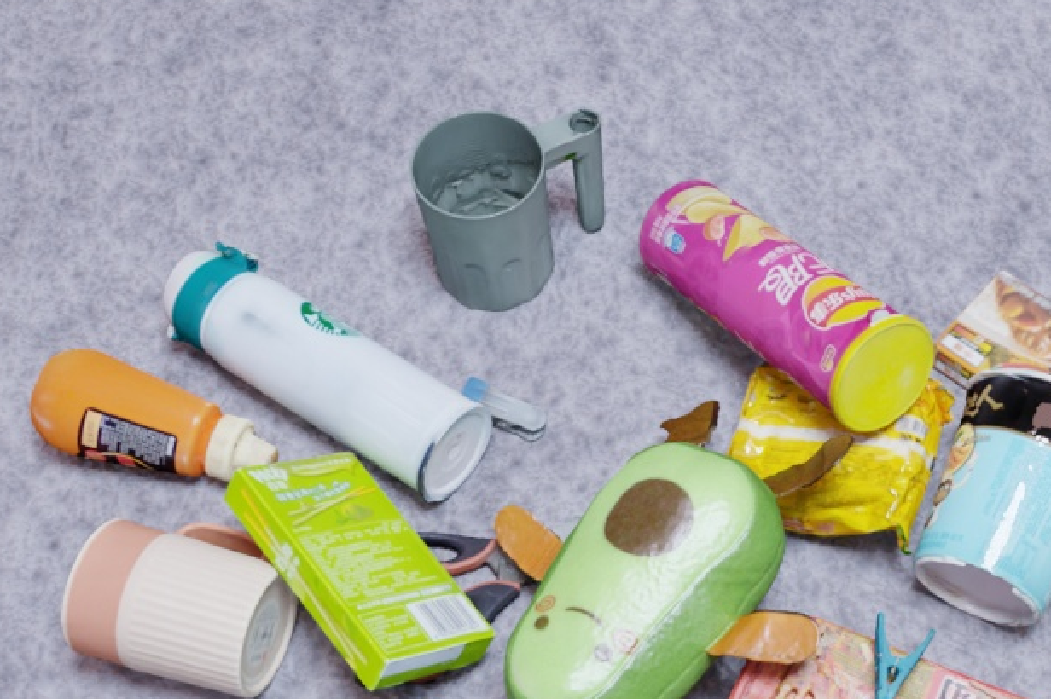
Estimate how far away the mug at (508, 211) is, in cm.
100.0
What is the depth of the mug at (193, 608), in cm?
91.1
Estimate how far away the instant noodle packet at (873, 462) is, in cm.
93.9
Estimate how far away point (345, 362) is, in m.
0.939
